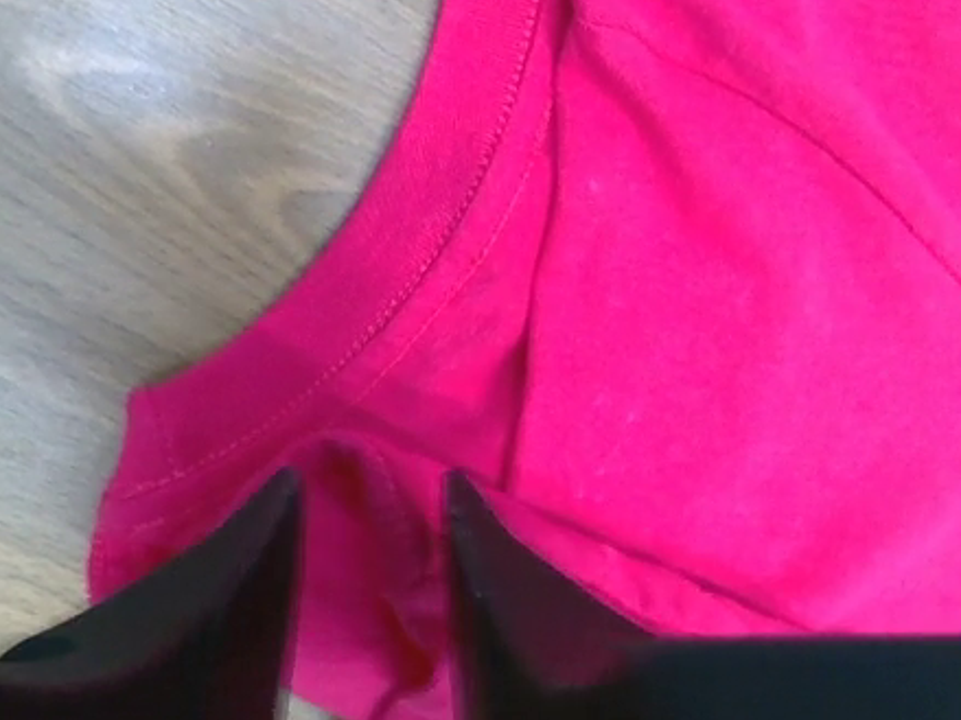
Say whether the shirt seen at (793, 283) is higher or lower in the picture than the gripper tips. higher
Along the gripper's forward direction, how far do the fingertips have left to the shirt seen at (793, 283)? about 2.1 inches
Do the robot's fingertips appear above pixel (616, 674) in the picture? yes
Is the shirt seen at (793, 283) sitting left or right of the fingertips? right
